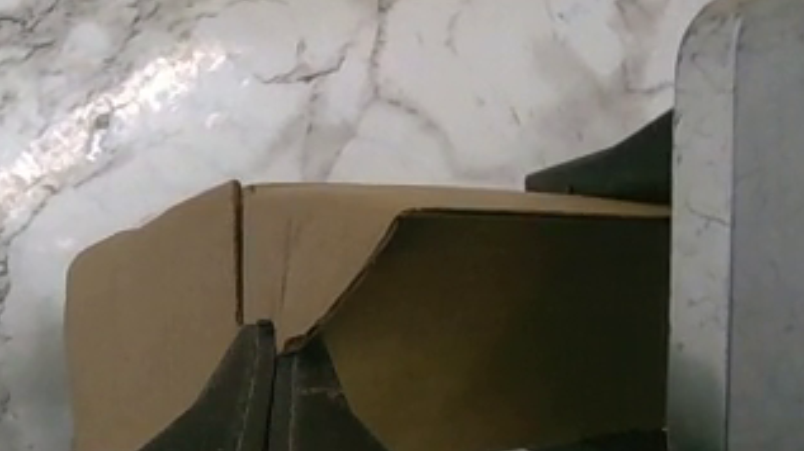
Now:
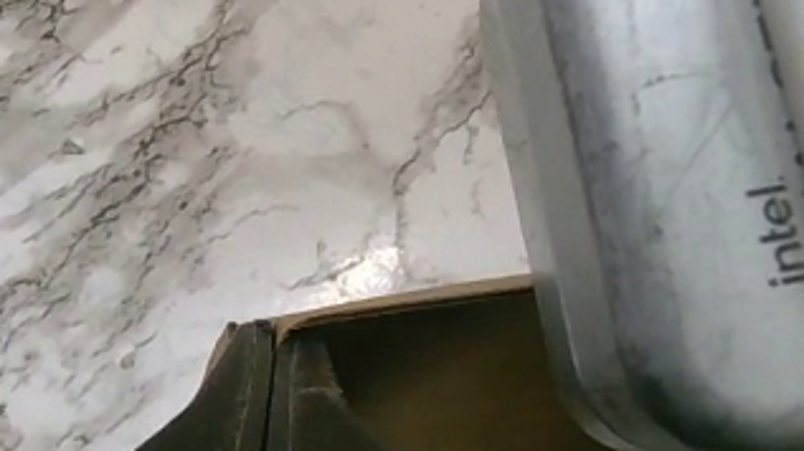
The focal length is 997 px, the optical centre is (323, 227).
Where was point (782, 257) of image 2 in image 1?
moved
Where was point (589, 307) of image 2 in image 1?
moved
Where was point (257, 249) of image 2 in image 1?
[241, 36]
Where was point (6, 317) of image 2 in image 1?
out of view
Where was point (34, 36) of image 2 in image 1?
out of view
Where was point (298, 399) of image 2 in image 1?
on the gripper
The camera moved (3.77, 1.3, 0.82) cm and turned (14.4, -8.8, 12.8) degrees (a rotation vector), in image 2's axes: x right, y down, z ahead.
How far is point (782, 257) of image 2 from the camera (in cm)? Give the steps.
In image 1: it moved, so can't triangulate
Depth by eye: about 5.2 cm
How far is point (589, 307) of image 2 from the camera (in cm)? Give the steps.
In image 1: it moved, so can't triangulate
Depth by eye: about 6.0 cm
